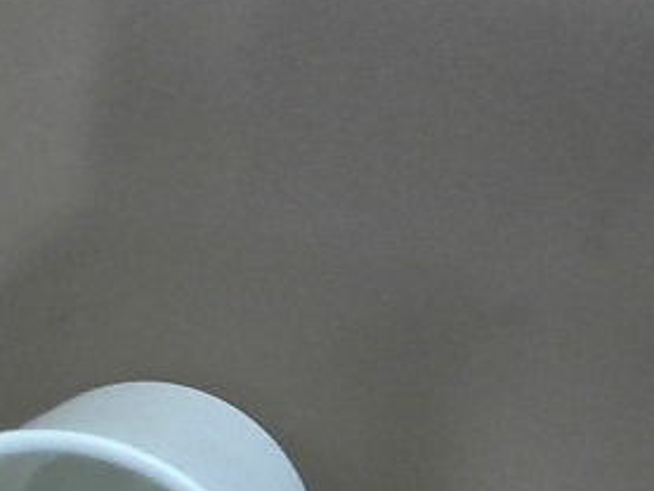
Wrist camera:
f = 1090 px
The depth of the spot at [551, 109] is 28 cm.
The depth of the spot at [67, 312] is 29 cm.
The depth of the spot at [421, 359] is 28 cm.
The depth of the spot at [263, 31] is 28 cm.
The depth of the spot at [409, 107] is 28 cm.
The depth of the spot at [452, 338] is 28 cm.
